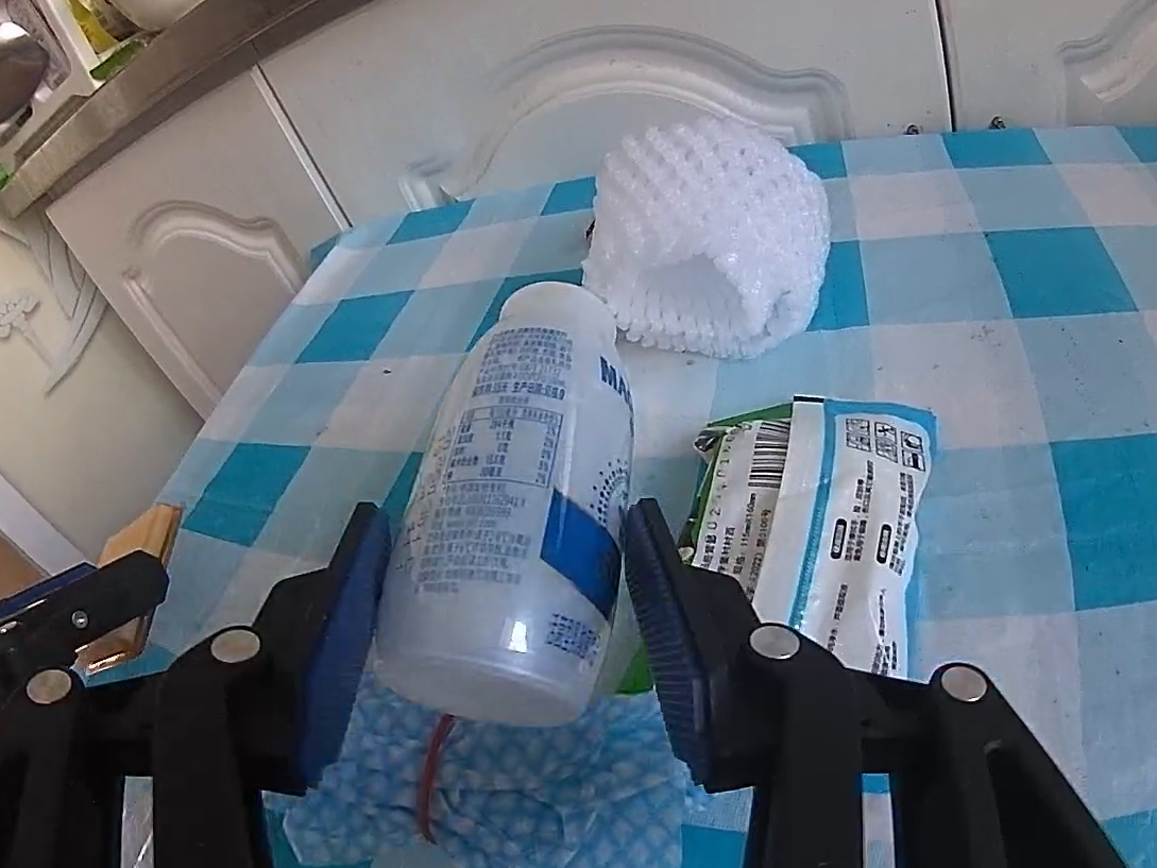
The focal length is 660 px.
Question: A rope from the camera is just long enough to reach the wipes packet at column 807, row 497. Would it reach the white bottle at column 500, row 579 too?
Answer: yes

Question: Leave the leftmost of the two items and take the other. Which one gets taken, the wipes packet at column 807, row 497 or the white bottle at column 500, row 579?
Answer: the wipes packet

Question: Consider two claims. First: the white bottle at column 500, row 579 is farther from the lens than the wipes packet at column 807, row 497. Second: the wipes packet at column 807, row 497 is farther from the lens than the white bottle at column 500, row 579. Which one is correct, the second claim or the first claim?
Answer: the second claim

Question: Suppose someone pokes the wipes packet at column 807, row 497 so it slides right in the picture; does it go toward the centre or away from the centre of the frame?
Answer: away from the centre

